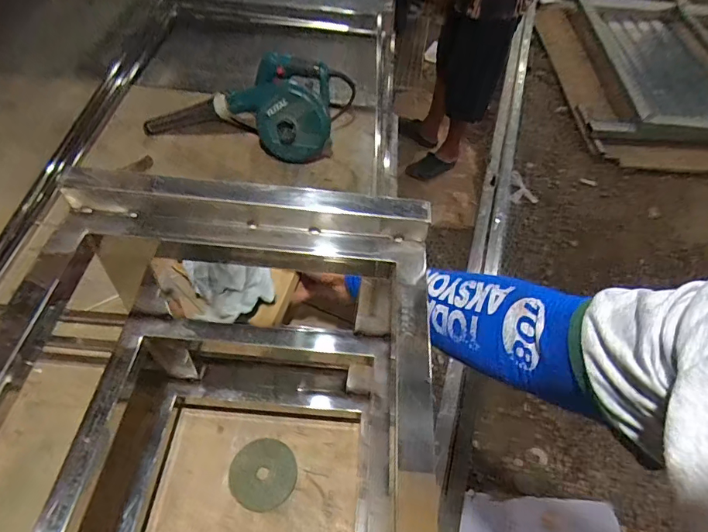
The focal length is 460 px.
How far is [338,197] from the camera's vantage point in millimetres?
381

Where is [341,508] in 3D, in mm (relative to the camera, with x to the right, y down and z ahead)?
(-17, 314, 602)

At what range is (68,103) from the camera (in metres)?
0.978

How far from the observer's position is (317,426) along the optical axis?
661 mm

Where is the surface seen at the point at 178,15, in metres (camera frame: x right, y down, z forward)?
(-0.430, -0.612, 1.138)

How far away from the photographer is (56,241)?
35.9 cm

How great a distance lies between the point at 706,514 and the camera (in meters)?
0.208

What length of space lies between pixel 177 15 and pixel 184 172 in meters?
0.482

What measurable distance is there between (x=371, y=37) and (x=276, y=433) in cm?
103.9

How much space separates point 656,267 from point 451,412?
1343mm

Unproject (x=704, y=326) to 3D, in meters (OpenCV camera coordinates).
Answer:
(0.197, 0.034, 0.261)

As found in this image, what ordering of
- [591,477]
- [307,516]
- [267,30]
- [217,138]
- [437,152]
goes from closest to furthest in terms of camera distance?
[307,516] < [217,138] < [267,30] < [591,477] < [437,152]

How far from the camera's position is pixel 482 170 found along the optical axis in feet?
7.421

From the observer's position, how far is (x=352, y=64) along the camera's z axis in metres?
1.145

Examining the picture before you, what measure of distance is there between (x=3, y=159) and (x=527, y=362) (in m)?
0.995

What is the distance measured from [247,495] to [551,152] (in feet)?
7.789

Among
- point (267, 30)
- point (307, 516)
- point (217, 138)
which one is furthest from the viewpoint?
point (267, 30)

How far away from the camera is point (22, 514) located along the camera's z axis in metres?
0.575

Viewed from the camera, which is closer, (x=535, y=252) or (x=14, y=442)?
(x=14, y=442)

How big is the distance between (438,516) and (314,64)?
1.181 meters

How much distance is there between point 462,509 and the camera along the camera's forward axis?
133.1 centimetres

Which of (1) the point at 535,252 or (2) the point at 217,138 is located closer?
(2) the point at 217,138
